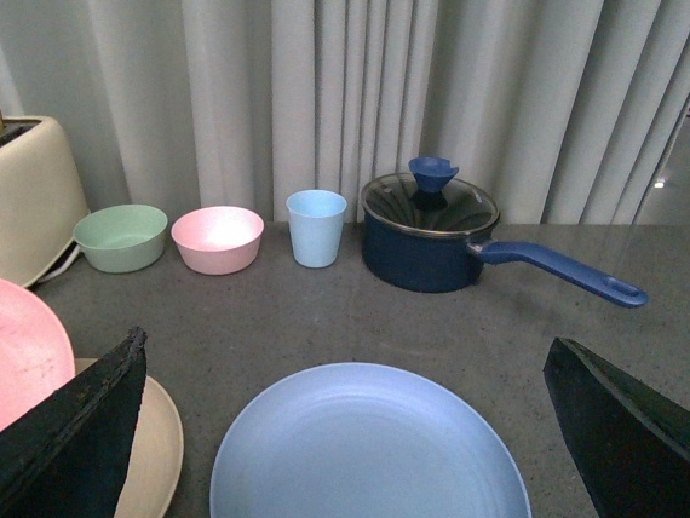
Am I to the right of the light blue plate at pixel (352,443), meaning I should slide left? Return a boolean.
False
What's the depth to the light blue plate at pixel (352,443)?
About 390 mm.
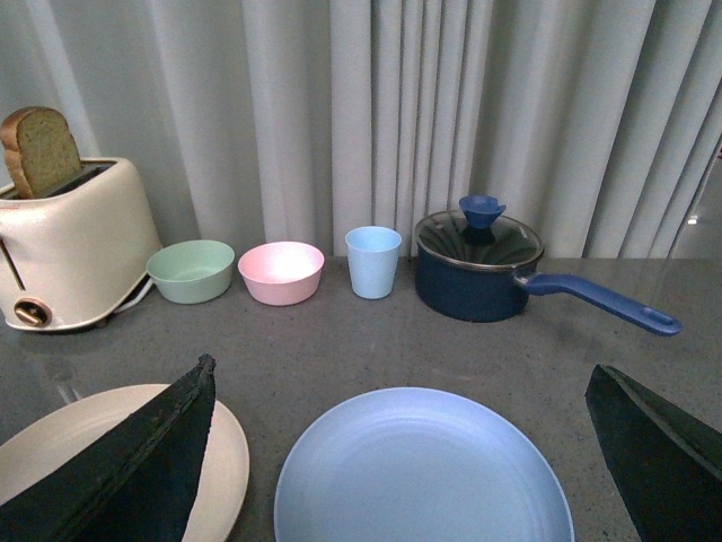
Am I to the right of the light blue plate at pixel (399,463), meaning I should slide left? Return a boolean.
False
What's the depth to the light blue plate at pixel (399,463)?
About 390 mm.
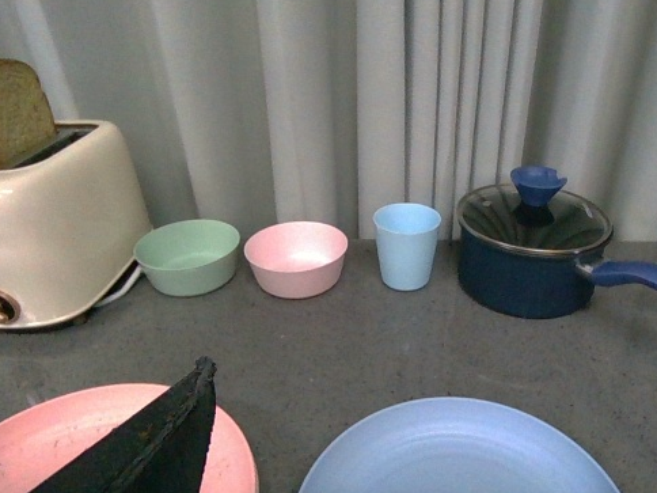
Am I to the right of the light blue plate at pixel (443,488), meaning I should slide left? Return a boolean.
False
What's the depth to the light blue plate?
About 389 mm.
